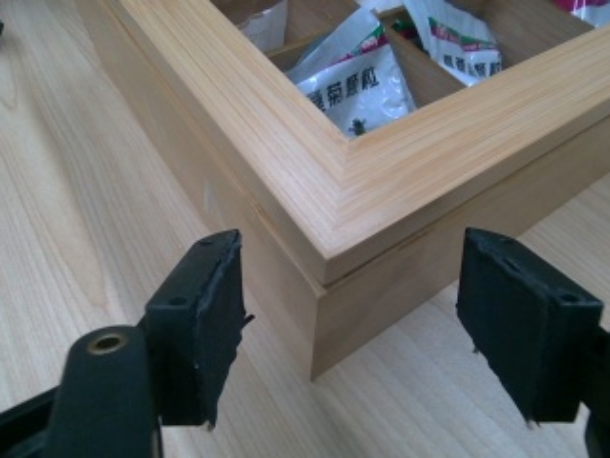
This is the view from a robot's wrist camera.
Input: So is point [145, 27] further from the camera than 20 centimeters, would you say?
Output: No.
Input: Estimate how far from the lens point [408, 256] is. [centimeters]
Output: From the lens, point [408, 256] is about 11.4 centimeters away.
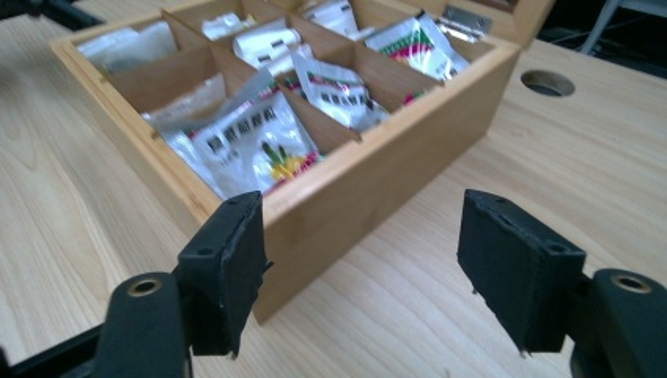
Input: So is point [225, 120] further from the camera than 11 centimeters, would you say?
Output: Yes.
Input: Estimate how far from the lens point [139, 175] is. [centimeters]
Output: From the lens, point [139, 175] is about 24.7 centimeters away.
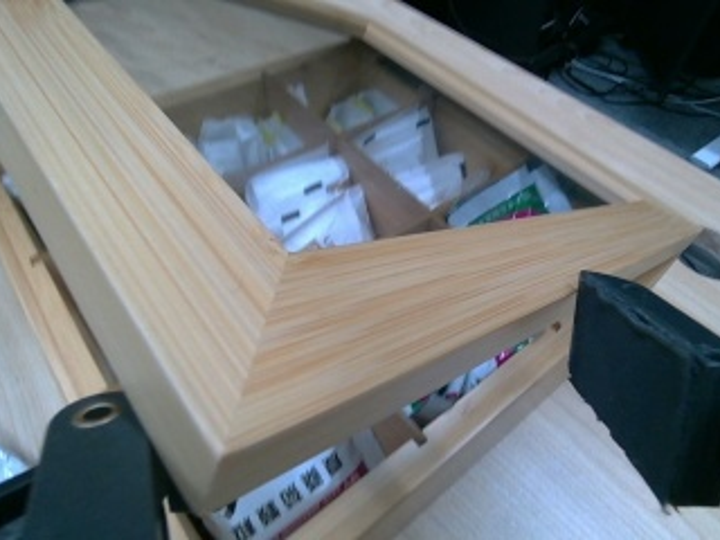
Input: So is point [487, 167] further from the camera than 20 centimeters, would you say?
Output: Yes.
Input: Estimate how far from the lens point [19, 372] is. [centimeters]
Output: From the lens, point [19, 372] is about 23.8 centimeters away.
